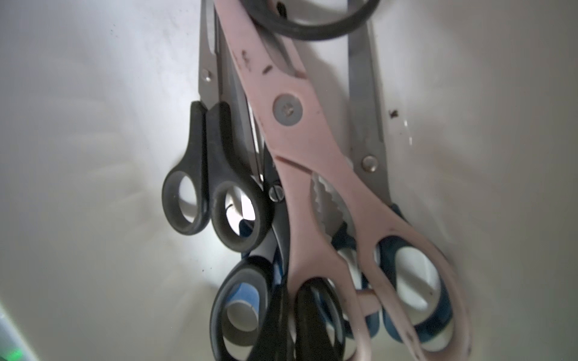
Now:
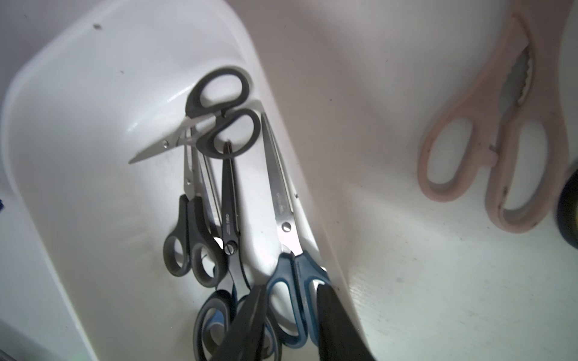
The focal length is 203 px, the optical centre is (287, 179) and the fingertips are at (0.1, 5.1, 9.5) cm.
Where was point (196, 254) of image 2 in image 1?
[219, 201]
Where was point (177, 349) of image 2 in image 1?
[184, 336]
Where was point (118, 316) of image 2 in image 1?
[85, 291]
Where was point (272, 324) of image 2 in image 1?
[338, 312]
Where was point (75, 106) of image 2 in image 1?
out of view
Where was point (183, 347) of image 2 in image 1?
[190, 332]
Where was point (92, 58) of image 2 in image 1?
out of view
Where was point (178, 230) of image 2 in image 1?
[187, 161]
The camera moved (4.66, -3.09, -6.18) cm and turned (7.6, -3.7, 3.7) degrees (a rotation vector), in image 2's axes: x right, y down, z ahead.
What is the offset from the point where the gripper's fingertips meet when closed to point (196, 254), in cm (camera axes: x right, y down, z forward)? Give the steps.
Same point in image 1: (219, 201)
Lens distortion: small
Without the rotation = (219, 201) rotated by (-7.6, 3.7, -3.7) degrees = (234, 232)
Shift in x = 234 - 196 = 38 px
Pixels from centre = 234 - 287 = -53 px
Depth = (focal length * move right - pixels from centre * move ahead) / shift = (203 * 4.66 - (-53) * (-6.18)) / 38 = (945.98 - 327.54) / 38 = 618.44 / 38 = 16.3 cm
Right of the camera: about -7.4 cm
Down from the camera: about 5.6 cm
Offset = (right, down, depth) - fingertips = (-7.4, 5.6, 16.3) - (0.1, 5.1, 9.5) = (-7.5, 0.5, 6.8) cm
Between the fingers? no
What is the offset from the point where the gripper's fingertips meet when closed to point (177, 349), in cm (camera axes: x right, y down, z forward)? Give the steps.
Same point in image 1: (184, 336)
Lens distortion: small, but non-square pixels can throw off triangulation
Estimated depth: about 17.0 cm
Right of the camera: about -9.3 cm
Down from the camera: about 13.3 cm
Offset = (right, down, depth) - fingertips = (-9.3, 13.3, 17.0) - (0.1, 5.1, 9.5) = (-9.4, 8.2, 7.5) cm
Between the fingers? no
